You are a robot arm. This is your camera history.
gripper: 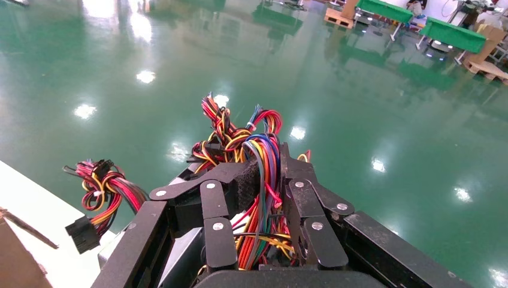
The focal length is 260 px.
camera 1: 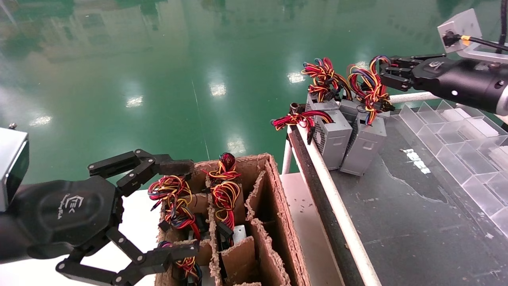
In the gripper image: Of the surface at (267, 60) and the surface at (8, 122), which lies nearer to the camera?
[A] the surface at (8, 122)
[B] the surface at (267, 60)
A
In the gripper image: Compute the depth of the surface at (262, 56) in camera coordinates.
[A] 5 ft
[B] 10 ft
B
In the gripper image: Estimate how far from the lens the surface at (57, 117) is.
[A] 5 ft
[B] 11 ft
A
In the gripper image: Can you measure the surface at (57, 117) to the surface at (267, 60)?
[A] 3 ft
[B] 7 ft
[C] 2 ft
B
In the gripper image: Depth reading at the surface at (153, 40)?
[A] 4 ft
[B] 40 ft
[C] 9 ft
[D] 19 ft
C
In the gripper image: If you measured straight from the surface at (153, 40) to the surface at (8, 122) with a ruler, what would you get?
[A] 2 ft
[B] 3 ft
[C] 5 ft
C
